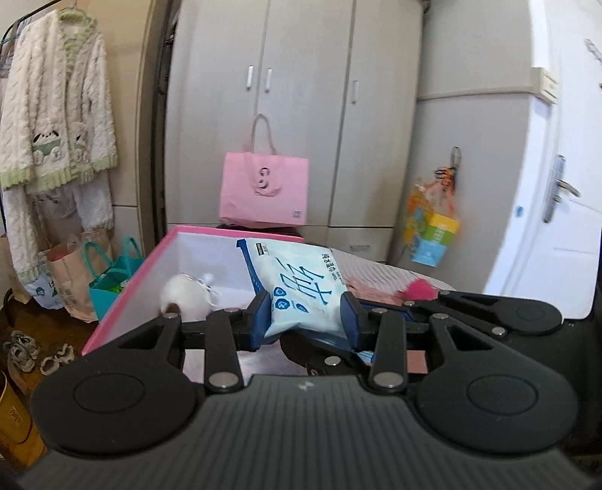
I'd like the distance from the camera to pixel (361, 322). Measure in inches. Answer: 4.3 inches
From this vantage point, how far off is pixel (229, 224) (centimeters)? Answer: 102.8 centimeters
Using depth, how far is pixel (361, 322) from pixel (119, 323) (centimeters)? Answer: 24.2 centimeters
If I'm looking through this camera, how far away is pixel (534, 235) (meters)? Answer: 0.669 meters
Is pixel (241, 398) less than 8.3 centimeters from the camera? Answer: Yes
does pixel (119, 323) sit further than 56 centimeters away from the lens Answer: No
